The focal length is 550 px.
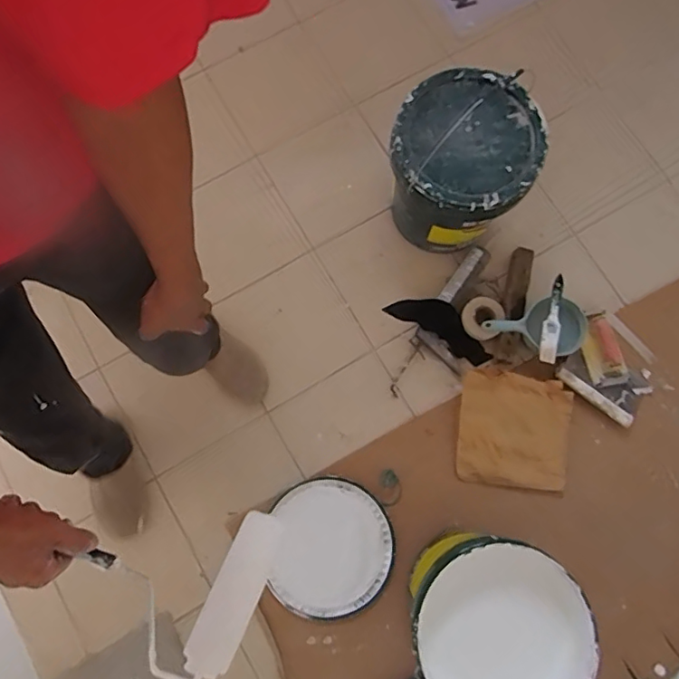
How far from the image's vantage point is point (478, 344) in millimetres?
1367

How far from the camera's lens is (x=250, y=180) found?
149.6cm

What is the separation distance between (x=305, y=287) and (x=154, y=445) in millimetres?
553

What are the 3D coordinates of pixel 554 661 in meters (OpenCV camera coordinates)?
(0.369, 0.552, 0.937)

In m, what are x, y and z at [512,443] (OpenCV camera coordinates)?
(0.416, 0.249, 1.310)

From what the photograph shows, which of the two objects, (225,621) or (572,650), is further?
(572,650)

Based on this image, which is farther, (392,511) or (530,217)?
(530,217)

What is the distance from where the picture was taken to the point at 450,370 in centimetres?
136.8

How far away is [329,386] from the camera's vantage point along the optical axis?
1.38 metres

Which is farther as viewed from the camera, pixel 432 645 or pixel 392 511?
pixel 392 511

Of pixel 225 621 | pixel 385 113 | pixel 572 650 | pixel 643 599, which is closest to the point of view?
pixel 225 621

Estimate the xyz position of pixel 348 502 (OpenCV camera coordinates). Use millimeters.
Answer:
(21, 389, 1307)

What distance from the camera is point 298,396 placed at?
137.6 cm

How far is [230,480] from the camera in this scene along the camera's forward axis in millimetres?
1332

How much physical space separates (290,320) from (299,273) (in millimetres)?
132

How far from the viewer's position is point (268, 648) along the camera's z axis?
1.25 metres

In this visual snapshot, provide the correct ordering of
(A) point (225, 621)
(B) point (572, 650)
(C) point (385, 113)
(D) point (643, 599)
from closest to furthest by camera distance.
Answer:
(A) point (225, 621) < (B) point (572, 650) < (D) point (643, 599) < (C) point (385, 113)

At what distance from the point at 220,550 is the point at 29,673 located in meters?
0.50

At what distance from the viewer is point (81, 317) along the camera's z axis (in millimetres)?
1359

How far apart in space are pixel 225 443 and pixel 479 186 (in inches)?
33.10

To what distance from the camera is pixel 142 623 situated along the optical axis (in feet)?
4.23

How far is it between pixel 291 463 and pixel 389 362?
34.8 centimetres

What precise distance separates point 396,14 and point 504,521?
152.2 cm
